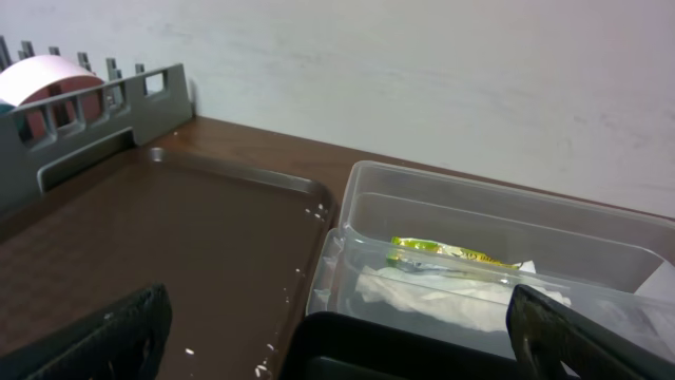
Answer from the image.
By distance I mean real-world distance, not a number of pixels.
How long would a straight line from pixel (78, 169) to pixel (26, 300) be? Answer in a sentence.
I'd say 19.4 centimetres.
How long would a straight line from pixel (45, 89) to pixel (295, 300) be? Answer in a sentence.
I'd say 34.9 centimetres.
How long would a straight line from pixel (193, 209) to pixel (650, 94) be? Answer in a sentence.
I'd say 65.3 centimetres.
Along the viewing direction, how far away is pixel (193, 209)? Answer in a sentence.
I'd estimate 39.2 centimetres.
Depth estimate for pixel (26, 300), please. Tell me briefly.
About 26.4 centimetres from the camera.
Which lies at the greater depth: pixel (650, 94) or pixel (45, 89)? Tell me briefly.
Pixel (650, 94).
